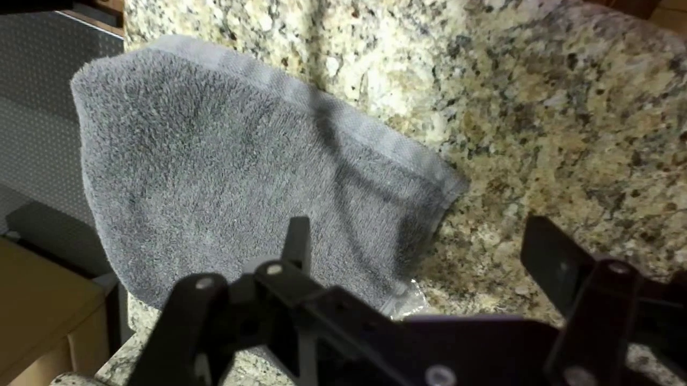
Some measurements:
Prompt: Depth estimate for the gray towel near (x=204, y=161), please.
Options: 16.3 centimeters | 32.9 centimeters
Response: 32.9 centimeters

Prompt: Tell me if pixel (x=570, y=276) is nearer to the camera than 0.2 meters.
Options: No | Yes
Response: Yes

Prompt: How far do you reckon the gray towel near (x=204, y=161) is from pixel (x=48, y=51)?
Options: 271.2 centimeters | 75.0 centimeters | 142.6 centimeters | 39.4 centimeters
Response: 142.6 centimeters

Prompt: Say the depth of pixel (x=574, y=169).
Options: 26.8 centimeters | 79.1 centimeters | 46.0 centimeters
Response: 26.8 centimeters

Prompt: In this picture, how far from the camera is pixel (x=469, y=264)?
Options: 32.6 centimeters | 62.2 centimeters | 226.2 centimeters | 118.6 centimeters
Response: 32.6 centimeters

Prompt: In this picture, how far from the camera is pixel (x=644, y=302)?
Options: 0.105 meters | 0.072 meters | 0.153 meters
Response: 0.105 meters

